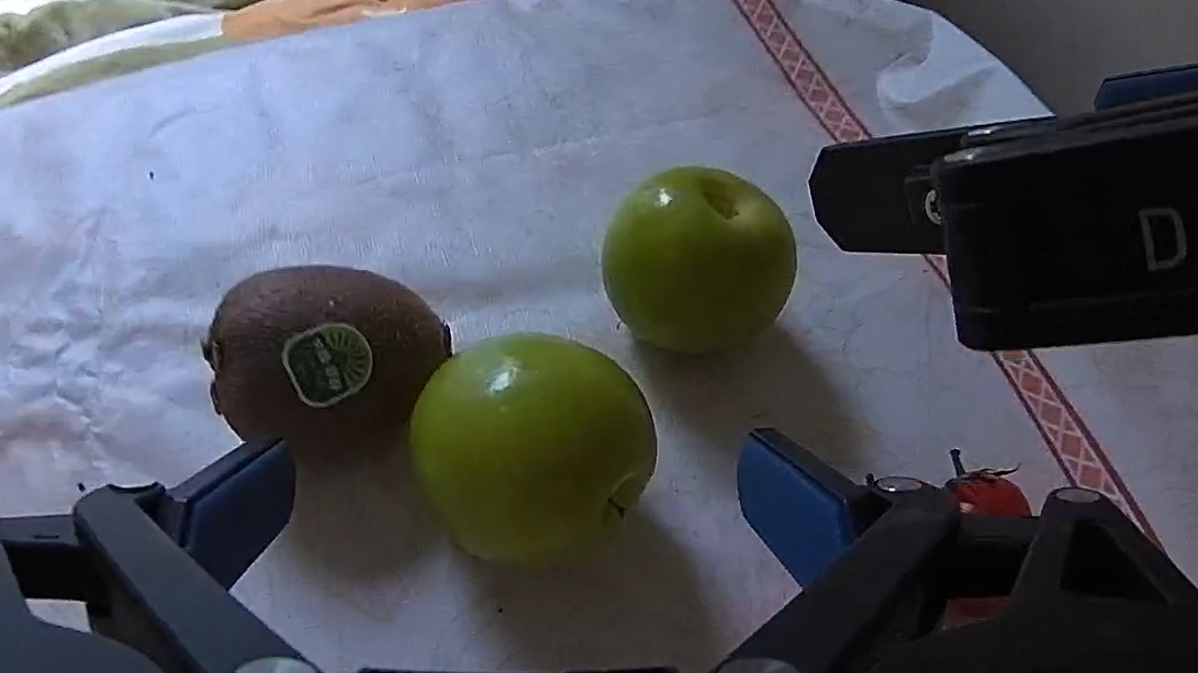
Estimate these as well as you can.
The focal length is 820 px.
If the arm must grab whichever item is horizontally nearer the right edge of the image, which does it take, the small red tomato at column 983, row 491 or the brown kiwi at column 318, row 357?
the small red tomato

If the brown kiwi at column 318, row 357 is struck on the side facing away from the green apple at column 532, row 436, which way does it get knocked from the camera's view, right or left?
right

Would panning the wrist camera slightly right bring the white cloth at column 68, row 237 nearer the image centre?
no

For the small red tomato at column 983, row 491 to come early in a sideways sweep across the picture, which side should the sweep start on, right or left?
right

